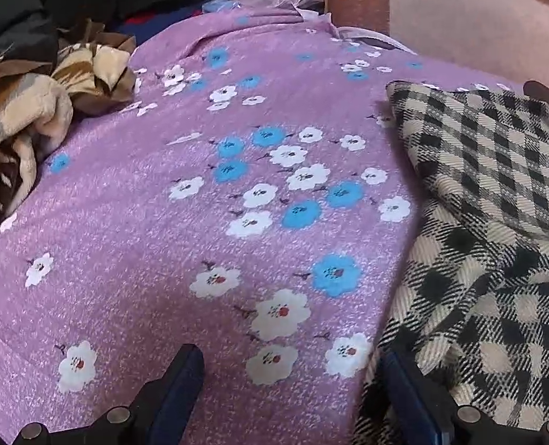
Question: Is there a purple floral bed sheet in view? True or false?
Answer: true

